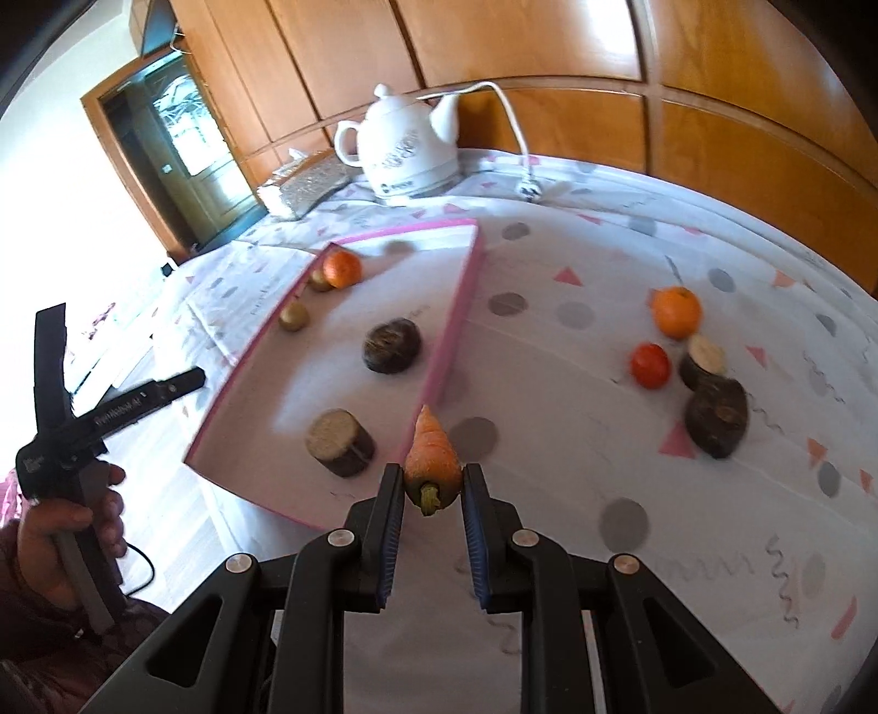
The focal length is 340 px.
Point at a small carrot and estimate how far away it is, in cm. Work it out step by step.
Pixel: (432, 459)
Opposite edges: (403, 473), (453, 448)
Span in the image = sqrt((453 - 403)**2 + (473 - 448)**2) = 56 px
Actual span ~ 1.9 cm
Depth = focal length * actual span / span in the image = 340 * 1.9 / 56 = 11.5 cm
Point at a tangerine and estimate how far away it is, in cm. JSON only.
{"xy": [676, 312], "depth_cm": 18.8}
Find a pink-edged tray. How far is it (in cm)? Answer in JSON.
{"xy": [448, 335], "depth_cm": 22.1}
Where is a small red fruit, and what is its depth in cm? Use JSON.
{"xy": [651, 366], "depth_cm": 17.7}
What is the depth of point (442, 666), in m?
0.122
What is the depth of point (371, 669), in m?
0.126
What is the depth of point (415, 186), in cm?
43.2
